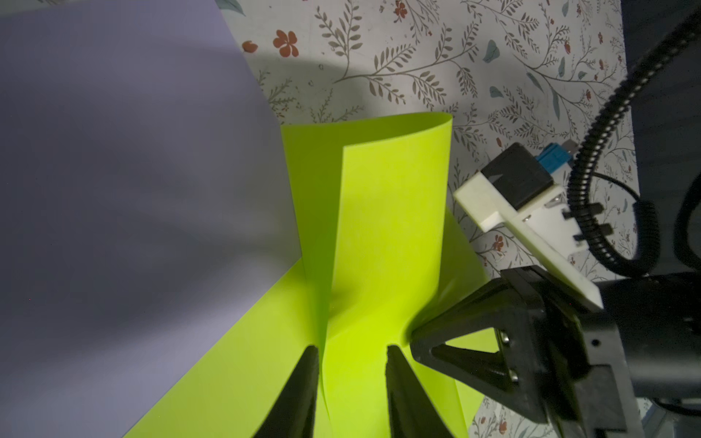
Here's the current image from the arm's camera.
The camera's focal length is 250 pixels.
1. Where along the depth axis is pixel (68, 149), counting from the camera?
0.109 metres
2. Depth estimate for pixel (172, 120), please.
0.126 metres
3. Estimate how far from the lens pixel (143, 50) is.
0.122 metres
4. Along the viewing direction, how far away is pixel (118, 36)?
0.118 metres
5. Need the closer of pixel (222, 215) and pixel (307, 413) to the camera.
pixel (307, 413)
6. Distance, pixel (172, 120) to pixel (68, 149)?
0.042 metres
